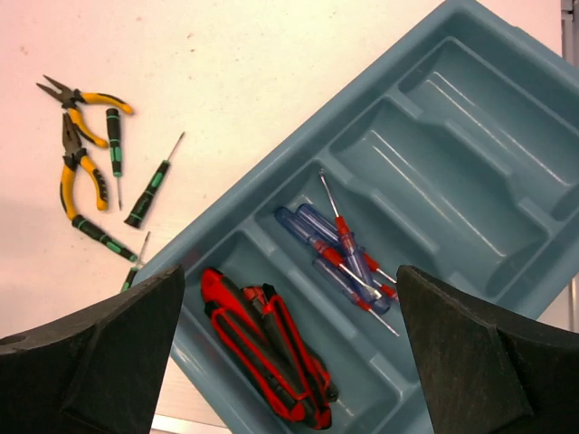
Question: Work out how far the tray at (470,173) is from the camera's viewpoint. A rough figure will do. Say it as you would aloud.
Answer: Forty-one centimetres.

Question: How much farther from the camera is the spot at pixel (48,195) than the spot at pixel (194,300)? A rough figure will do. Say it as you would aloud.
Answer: Eight centimetres.

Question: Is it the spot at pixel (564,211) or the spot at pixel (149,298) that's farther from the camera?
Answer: The spot at pixel (564,211).

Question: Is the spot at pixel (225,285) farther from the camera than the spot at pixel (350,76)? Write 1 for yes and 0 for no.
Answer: 0

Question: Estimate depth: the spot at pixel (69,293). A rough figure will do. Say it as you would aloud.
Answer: Forty-four centimetres.

